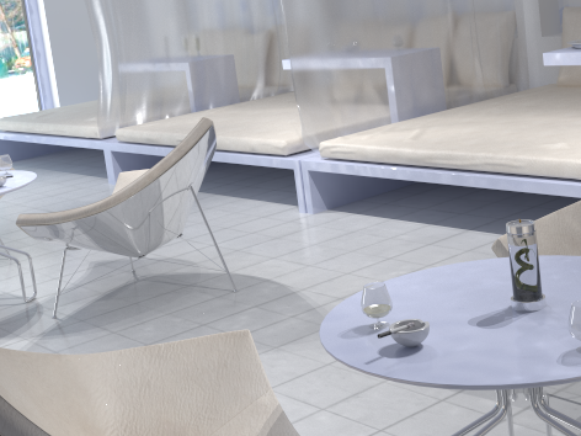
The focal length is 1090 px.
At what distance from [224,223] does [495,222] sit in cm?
155

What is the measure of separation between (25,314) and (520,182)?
2.22 m

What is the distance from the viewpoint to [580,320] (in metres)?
2.04

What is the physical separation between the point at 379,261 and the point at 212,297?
76 cm

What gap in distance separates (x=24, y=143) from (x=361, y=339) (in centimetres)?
776

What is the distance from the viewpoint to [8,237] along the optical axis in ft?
21.2

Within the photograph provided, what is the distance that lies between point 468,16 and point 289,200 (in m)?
1.60

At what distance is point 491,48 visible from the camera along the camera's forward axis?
6.82 meters

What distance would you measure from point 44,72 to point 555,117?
6.22 metres

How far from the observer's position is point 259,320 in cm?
428

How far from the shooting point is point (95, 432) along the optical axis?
2431 millimetres

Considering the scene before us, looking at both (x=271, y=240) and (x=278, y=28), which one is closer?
(x=271, y=240)

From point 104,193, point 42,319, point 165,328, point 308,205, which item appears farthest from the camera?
point 104,193

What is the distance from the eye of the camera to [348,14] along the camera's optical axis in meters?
6.06

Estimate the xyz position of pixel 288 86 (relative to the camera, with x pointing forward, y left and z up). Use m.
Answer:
(8.67, 0.01, 1.05)

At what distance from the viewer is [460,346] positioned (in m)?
2.19

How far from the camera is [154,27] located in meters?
7.83

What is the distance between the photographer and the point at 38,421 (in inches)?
87.2

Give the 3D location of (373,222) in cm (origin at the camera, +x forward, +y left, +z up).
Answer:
(561, -43, -2)

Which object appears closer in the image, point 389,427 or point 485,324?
point 485,324

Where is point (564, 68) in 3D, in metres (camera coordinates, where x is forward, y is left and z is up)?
(6.68, -1.70, 0.93)

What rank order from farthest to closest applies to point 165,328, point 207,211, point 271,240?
point 207,211 > point 271,240 > point 165,328

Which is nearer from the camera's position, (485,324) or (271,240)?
(485,324)
